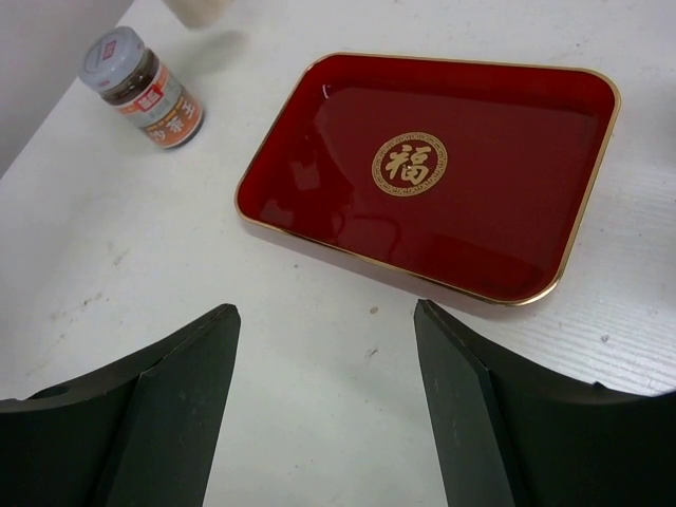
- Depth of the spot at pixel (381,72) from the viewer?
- 339 millimetres
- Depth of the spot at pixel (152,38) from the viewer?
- 521 millimetres
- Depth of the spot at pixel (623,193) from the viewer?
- 243 millimetres
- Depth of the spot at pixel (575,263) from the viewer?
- 238 millimetres
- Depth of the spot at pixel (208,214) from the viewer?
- 360 millimetres
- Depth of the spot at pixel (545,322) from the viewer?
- 231 millimetres
